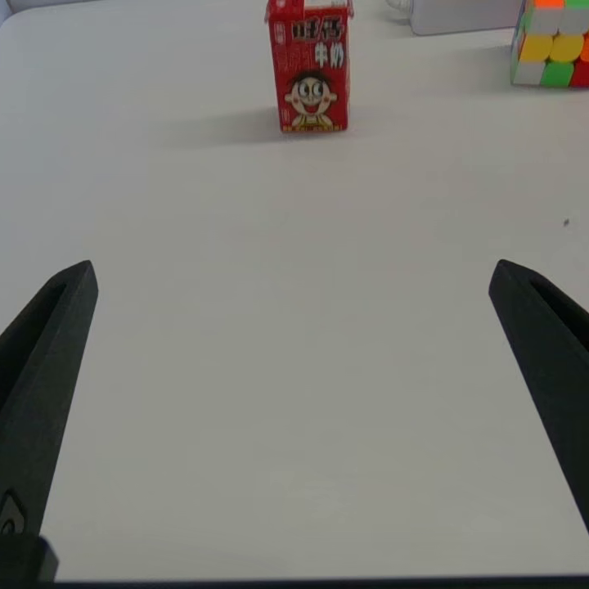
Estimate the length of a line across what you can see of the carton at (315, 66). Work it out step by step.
True size ≈ 4.9 cm
Edge pixels: (272, 66), (348, 66)
Size in pixels = 348 - 272 = 76 px
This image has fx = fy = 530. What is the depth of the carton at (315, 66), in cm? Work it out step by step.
Distance = focal length * true size / size in pixels = 530 * 4.9 / 76 = 34.2 cm
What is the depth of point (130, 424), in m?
0.264
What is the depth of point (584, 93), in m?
0.367
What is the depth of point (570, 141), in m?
0.341
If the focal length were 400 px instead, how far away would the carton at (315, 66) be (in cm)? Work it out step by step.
Distance = focal length * true size / size in pixels = 400 * 4.9 / 76 = 25.8 cm
